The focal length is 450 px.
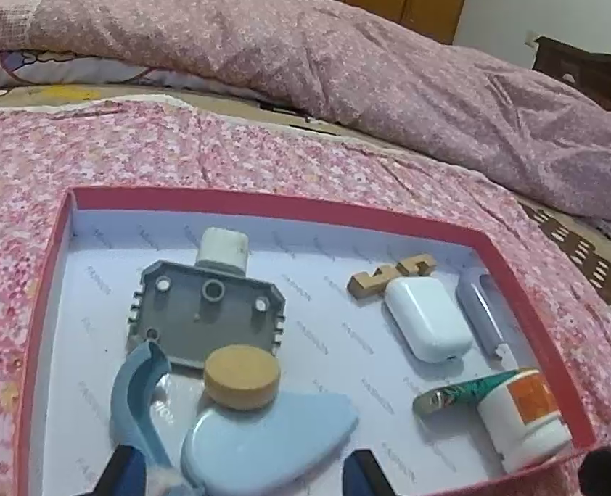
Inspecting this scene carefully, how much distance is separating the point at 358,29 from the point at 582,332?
666 mm

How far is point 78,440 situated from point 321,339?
0.128 metres

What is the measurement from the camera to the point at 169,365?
181mm

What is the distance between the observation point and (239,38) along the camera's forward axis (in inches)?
24.91

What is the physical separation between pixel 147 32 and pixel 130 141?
12.82 inches

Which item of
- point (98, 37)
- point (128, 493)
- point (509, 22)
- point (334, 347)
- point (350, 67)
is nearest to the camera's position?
point (128, 493)

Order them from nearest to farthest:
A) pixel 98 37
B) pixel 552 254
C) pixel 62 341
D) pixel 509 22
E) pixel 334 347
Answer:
pixel 62 341 < pixel 334 347 < pixel 552 254 < pixel 98 37 < pixel 509 22

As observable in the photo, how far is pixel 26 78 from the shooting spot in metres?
0.571

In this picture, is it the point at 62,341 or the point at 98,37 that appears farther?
the point at 98,37

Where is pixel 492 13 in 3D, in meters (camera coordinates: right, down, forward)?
(1.206, -1.534, 2.366)

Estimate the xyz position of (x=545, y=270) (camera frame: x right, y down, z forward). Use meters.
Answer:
(0.261, 0.012, 0.434)

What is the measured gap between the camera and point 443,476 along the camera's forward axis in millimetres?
186

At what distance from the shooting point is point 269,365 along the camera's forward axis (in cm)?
17.5

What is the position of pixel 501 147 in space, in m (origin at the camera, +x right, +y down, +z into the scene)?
(0.331, -0.181, 0.690)

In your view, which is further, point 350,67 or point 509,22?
point 509,22

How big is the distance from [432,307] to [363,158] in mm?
323

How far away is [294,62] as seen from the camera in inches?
26.07

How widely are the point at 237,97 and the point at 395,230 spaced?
0.485m

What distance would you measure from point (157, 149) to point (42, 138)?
11.9cm

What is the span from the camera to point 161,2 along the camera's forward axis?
61.6cm

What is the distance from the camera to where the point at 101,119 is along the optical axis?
40.6cm

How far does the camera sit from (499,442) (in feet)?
0.643
